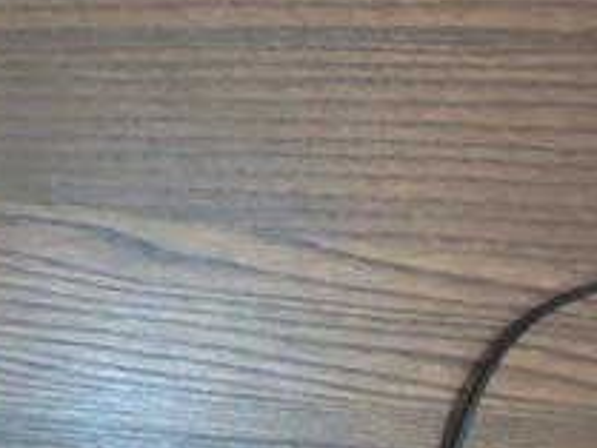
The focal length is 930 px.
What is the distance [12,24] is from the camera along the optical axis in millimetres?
327

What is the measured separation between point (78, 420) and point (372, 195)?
0.135 m

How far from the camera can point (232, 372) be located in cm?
31.2

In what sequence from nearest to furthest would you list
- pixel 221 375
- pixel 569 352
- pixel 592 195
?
pixel 221 375 < pixel 569 352 < pixel 592 195

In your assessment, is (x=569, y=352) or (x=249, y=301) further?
(x=569, y=352)

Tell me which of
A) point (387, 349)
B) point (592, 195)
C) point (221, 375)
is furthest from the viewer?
point (592, 195)

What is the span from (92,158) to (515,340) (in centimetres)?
16.3

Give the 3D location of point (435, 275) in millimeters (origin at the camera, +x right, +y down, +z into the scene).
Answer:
(47, 19, 349)

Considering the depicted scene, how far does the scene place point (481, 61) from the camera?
38.7 centimetres

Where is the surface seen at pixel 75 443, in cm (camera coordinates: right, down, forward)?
(-7.0, 7.0, 28.5)

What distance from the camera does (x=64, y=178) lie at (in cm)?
31.4

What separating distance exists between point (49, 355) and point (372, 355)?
112mm

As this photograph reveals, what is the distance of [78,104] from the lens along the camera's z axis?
1.066 feet

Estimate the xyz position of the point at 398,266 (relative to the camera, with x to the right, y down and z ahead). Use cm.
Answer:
(3.4, 1.6, 34.5)

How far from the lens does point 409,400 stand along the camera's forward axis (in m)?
0.330

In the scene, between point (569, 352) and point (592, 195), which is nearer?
point (569, 352)

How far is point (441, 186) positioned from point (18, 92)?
15.7 cm

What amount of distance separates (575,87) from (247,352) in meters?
0.174

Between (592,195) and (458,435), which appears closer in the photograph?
(458,435)

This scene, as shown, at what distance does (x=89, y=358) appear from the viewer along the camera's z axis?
0.296 metres

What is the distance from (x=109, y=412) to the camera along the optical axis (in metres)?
0.293

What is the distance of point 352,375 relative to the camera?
0.326 meters

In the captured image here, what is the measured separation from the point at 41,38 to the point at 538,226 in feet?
0.638
